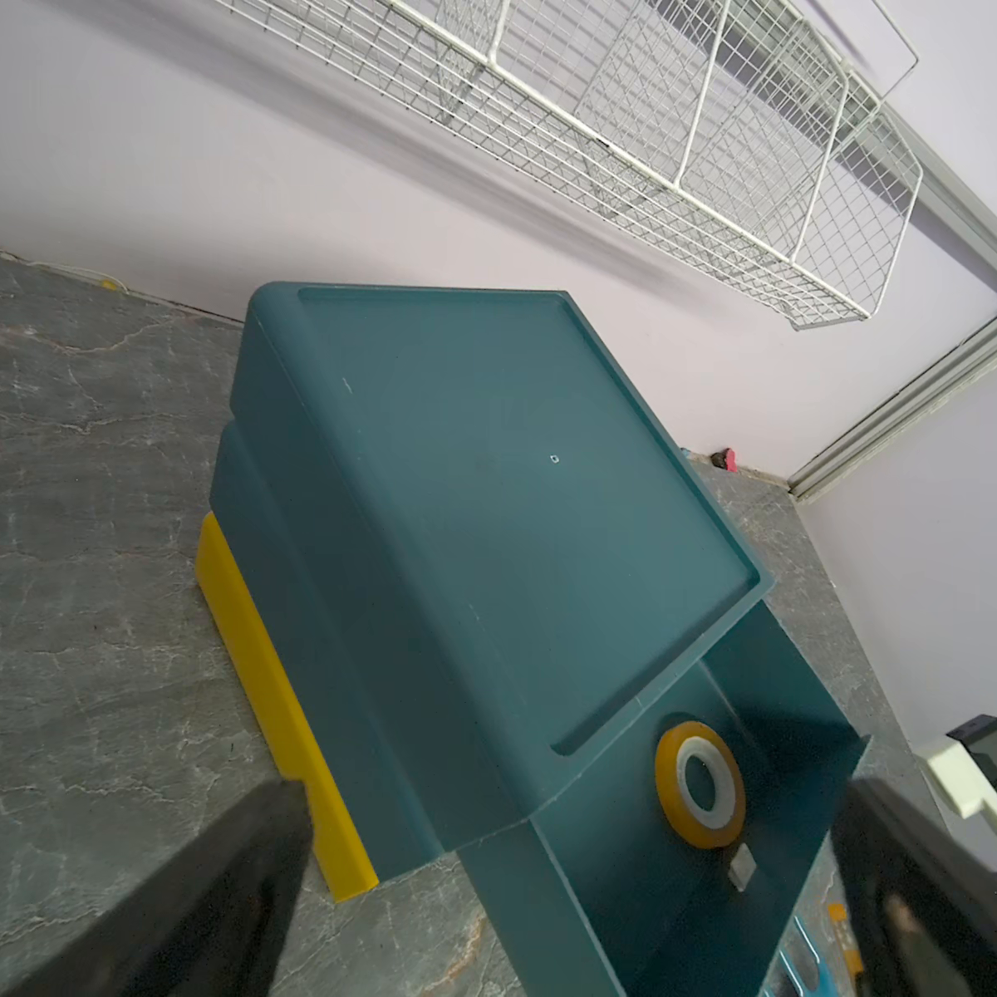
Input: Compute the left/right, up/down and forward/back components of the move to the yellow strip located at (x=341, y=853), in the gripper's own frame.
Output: Left: 0.111 m, down: 0.190 m and forward: 0.111 m.
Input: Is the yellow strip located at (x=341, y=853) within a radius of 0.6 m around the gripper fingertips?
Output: Yes.
